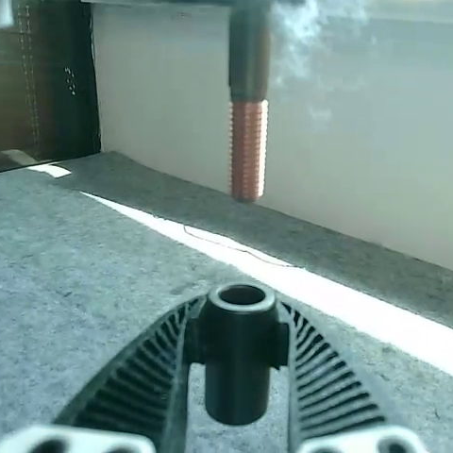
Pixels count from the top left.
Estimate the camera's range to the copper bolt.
4.1 inches
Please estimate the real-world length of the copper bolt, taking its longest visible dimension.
1.0 inches
